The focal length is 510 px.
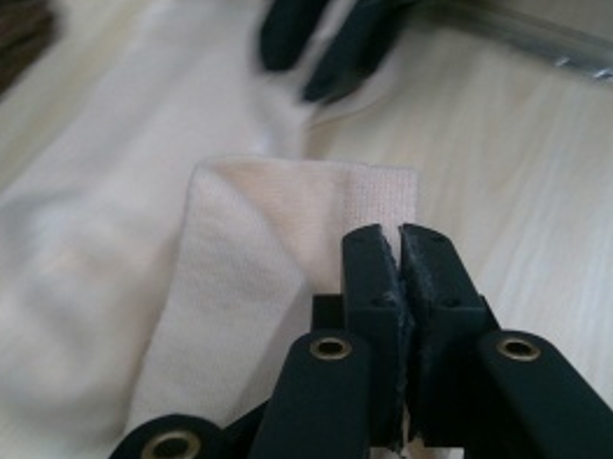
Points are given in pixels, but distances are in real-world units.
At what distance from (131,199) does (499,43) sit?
150 mm

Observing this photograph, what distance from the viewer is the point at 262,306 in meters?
0.097

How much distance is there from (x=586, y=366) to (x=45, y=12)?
0.687 feet

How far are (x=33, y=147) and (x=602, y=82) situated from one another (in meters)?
0.204

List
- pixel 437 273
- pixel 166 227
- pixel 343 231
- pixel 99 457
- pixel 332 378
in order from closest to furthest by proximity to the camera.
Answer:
pixel 332 378, pixel 437 273, pixel 343 231, pixel 99 457, pixel 166 227

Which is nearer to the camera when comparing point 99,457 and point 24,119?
point 99,457

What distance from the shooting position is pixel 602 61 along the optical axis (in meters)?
0.188

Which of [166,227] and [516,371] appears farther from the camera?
[166,227]

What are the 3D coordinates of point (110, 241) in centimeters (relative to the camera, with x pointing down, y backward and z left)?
(0.4, -15.4, 5.7)

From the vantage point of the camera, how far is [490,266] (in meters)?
0.150

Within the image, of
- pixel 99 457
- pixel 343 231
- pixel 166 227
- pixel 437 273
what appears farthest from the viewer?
pixel 166 227

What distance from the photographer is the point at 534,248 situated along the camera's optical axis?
153 mm

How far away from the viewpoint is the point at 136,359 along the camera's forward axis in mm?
138

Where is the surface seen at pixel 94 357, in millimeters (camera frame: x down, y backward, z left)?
(34, -138, 56)

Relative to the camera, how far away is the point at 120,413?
0.131 m

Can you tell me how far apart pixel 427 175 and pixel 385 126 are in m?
0.024

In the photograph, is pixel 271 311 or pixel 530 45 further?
pixel 530 45

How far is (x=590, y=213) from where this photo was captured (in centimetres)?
15.9

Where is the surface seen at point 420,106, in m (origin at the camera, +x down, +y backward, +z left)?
(-0.044, -0.180, -0.041)

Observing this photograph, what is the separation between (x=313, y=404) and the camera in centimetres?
5.8

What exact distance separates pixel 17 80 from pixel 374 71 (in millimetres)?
123

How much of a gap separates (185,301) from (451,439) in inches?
2.12

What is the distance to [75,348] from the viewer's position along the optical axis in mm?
139
